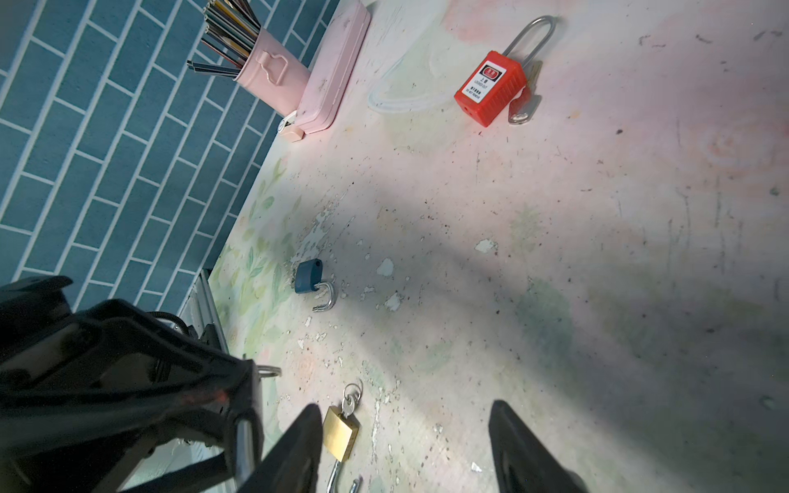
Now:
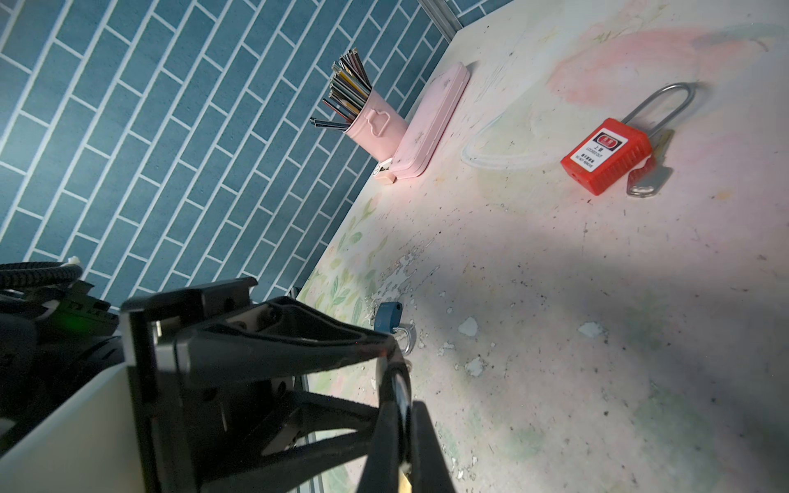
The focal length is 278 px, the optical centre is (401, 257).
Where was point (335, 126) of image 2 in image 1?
[220, 71]
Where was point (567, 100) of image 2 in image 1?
[459, 38]
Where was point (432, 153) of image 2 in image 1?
[338, 103]
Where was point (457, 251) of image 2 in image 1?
[370, 198]
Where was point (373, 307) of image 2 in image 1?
[293, 270]
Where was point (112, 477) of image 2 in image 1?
out of view
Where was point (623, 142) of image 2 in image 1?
[502, 72]
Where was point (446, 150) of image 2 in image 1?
[353, 98]
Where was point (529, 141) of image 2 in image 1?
[429, 82]
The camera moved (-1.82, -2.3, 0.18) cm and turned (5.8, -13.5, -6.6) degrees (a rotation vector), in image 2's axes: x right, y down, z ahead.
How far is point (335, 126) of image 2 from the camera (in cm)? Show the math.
Same point in image 1: (220, 71)
Lens distortion: small, but non-square pixels can throw off triangulation
Estimated depth ≈ 49.8 cm
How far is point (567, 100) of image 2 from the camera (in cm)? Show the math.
Same point in image 1: (459, 38)
Lens distortion: small, but non-square pixels can throw off triangulation
Estimated depth ≈ 29.4 cm
